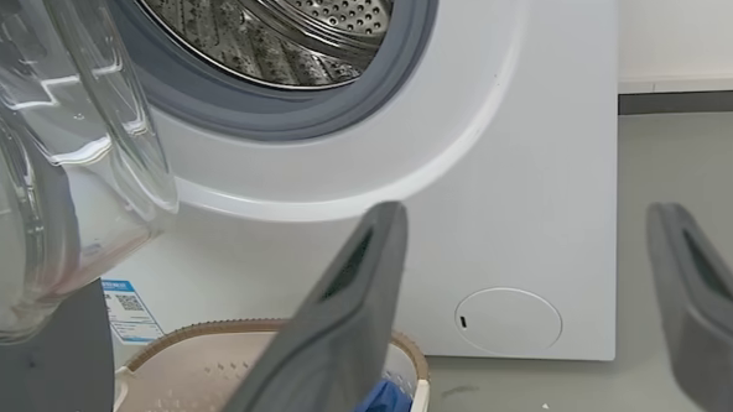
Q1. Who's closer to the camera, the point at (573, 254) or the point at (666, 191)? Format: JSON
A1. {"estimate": "point at (573, 254)"}

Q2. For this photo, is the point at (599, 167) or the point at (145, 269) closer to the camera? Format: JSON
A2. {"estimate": "point at (599, 167)"}

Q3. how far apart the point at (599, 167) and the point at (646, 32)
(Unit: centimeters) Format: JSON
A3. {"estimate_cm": 60.2}

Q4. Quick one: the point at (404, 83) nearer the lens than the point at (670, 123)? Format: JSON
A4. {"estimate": true}

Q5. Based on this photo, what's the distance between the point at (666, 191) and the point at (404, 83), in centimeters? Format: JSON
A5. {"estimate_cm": 55.5}

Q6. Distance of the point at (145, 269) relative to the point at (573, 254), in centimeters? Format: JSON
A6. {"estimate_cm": 46.0}

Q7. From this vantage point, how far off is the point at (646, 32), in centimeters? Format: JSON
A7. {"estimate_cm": 95.1}

